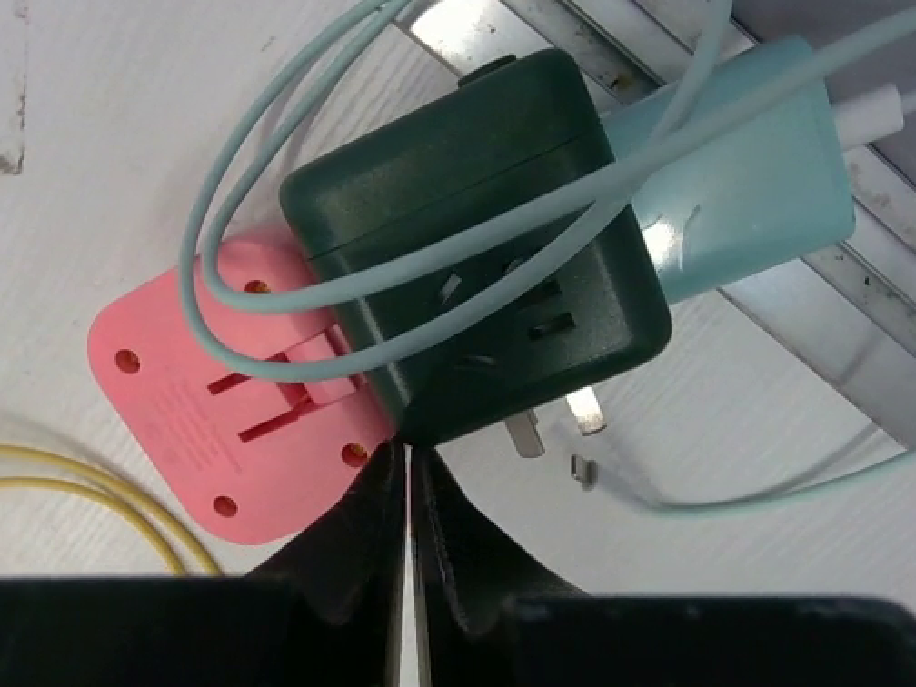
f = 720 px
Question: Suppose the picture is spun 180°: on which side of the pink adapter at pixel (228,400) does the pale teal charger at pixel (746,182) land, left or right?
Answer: Left

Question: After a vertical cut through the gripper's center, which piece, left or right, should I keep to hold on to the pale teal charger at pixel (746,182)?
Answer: Right

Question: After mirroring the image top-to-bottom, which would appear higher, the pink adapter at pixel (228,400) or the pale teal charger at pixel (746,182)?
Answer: The pink adapter

